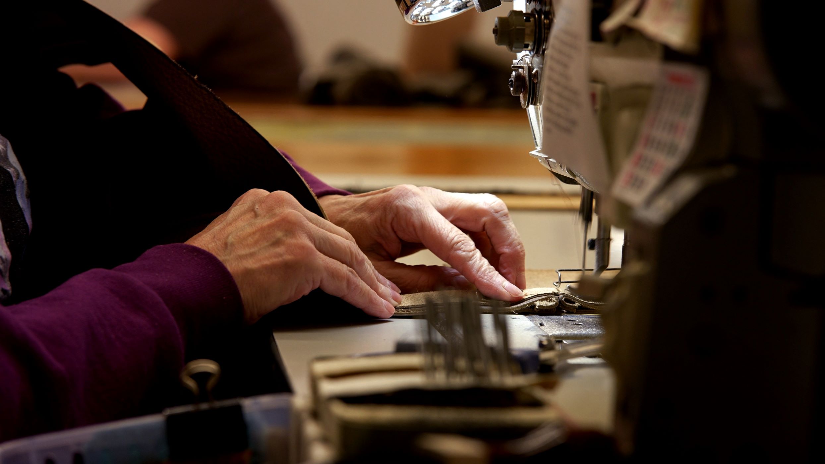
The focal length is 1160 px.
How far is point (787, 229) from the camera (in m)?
0.74
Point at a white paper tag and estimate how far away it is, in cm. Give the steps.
Location: (664, 132)
Endpoints: (629, 205), (695, 66)
Apparent size = sqrt((695 - 629)**2 + (205 - 66)**2) = 154 px
Actual size ~ 10.0 cm
Distance from the camera = focal length * actual size / apparent size = 1160 * 10.0 / 154 = 75.3 cm
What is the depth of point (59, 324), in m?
0.88
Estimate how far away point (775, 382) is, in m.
0.74
